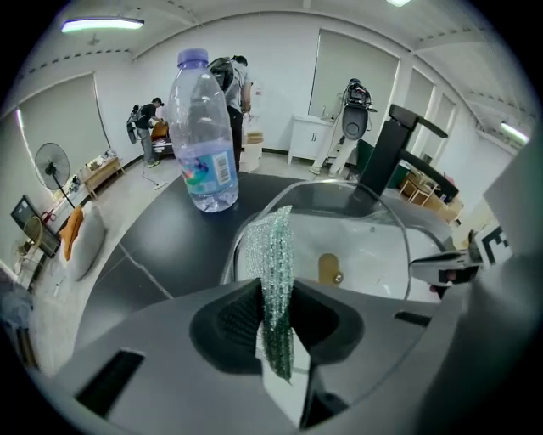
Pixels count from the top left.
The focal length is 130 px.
Query: Is it the surface at (344,141) or the surface at (154,216) that's farther from the camera?
(A) the surface at (154,216) (B) the surface at (344,141)
Result: B
Query: Would you say the surface at (228,149) lies more than 28 centimetres from where the camera is?
(A) Yes (B) No
Result: B
Query: Estimate depth: the surface at (373,238).
(A) 18.2 centimetres (B) 8.6 centimetres
Result: A
Query: How far does the camera sit from the surface at (240,234)?
(A) 9.3 centimetres (B) 15.8 centimetres (C) 26.7 centimetres (D) 45.3 centimetres
Result: B
Query: how far the surface at (228,149) from the surface at (240,234)
(A) 2.4 centimetres (B) 10.4 centimetres (C) 4.0 centimetres (D) 6.4 centimetres
Result: B
Query: The surface at (259,288) is how far from the camera?
(A) 4.1 centimetres (B) 17.1 centimetres (C) 8.4 centimetres (D) 2.0 centimetres
Result: C
